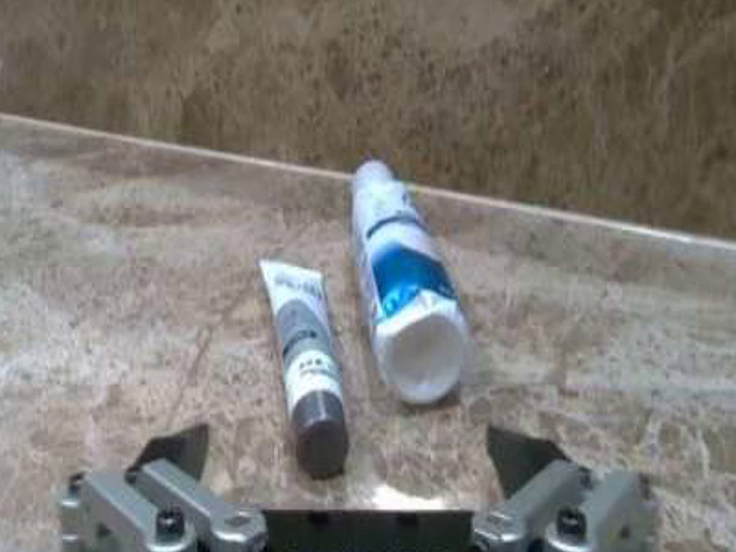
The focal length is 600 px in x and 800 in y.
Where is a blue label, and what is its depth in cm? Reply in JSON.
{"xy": [405, 273], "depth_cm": 25.1}
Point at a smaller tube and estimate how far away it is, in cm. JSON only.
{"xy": [310, 365], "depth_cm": 23.7}
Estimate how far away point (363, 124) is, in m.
0.395
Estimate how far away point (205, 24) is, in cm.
43.1
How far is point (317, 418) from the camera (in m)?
0.220
